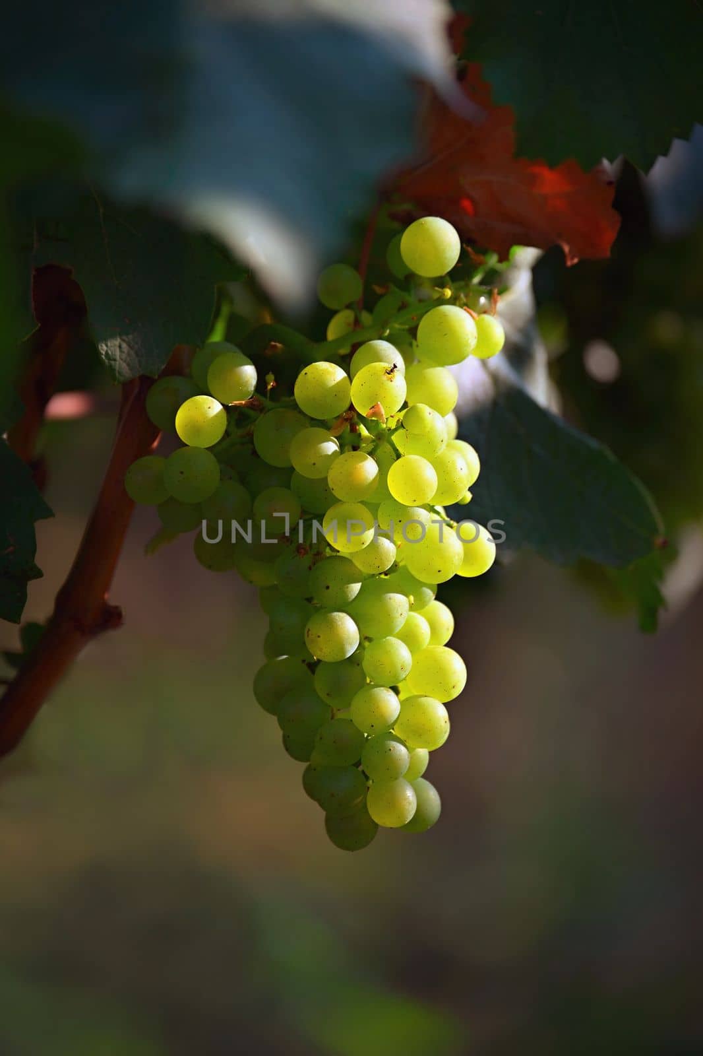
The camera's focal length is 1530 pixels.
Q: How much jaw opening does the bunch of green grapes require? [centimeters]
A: 7.6 centimetres
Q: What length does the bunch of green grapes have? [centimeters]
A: 13.9 centimetres
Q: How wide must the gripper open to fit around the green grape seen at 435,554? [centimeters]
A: 1.5 centimetres
